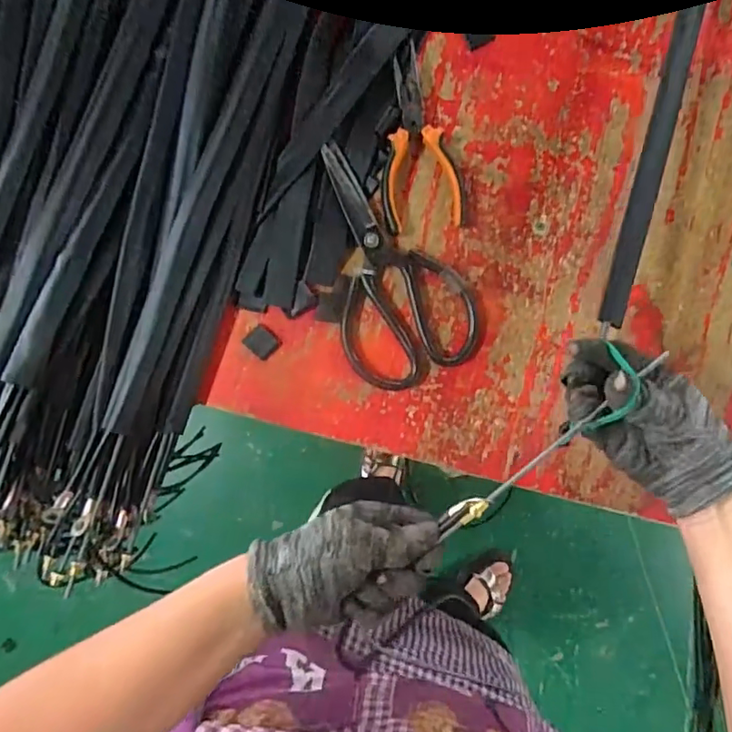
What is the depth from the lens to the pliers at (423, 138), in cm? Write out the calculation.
Edge pixels: (412, 41), (396, 236)
True span across the view ≈ 16.8 cm
Span in the image = √((412 - 396)² + (236 - 41)²) = 196 px
Focal length ≈ 550 px
Distance from the camera = focal length × true span / span in the image = 550 × 16.8 / 196 = 47.1 cm
